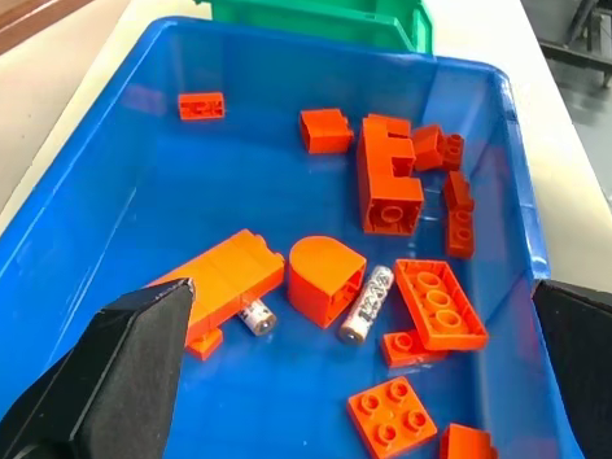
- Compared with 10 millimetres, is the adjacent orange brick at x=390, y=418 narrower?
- no
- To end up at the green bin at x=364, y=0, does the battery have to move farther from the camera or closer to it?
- farther
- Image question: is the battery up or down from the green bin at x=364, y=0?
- down
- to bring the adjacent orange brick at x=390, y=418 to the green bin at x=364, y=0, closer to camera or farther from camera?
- farther
